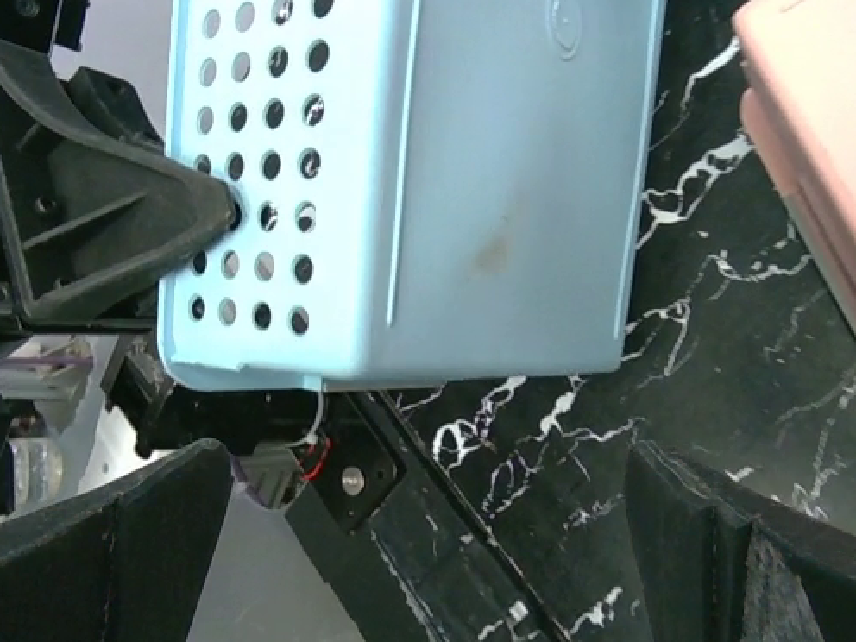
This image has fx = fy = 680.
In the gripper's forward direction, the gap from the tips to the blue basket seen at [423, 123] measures 10cm.
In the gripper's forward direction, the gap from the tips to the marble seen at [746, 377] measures 13cm.
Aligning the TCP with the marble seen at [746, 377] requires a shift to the right.
